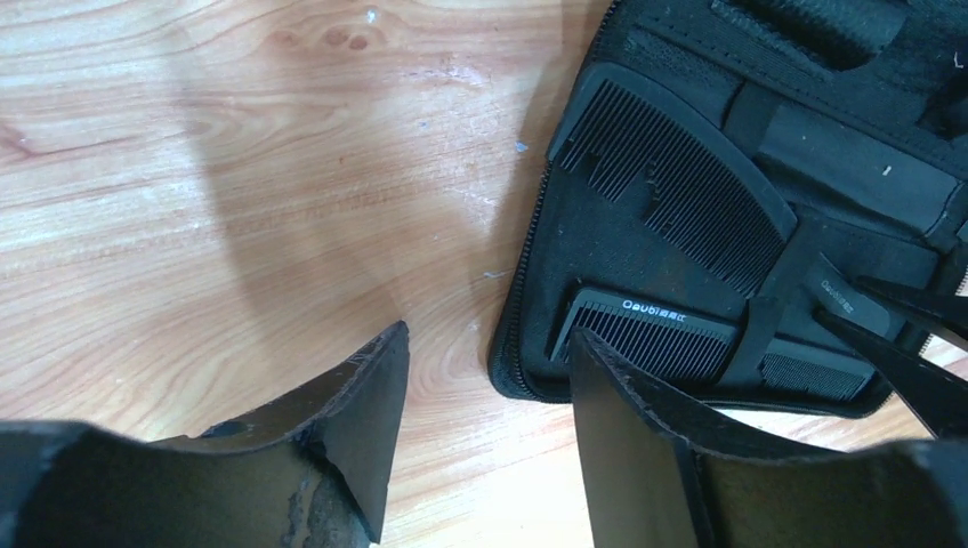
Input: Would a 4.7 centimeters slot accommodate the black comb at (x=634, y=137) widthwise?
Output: Yes.
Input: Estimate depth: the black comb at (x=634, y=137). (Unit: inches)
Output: 5.7 inches.
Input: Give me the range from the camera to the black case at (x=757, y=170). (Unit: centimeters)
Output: 16.5 centimeters.
